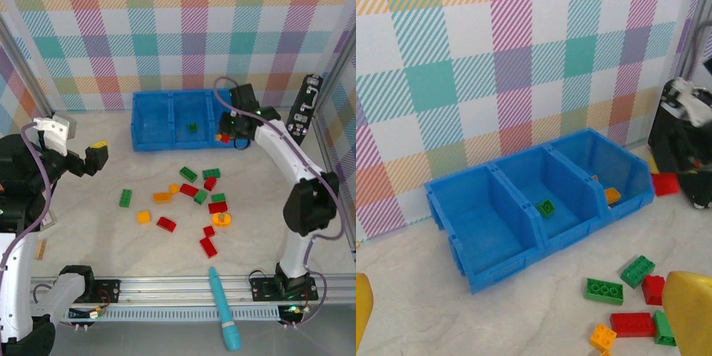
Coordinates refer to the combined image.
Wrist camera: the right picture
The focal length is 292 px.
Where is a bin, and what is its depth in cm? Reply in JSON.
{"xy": [504, 267], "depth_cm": 51.7}
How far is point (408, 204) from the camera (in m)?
0.674
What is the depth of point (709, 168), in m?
0.408
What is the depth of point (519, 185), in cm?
74.3
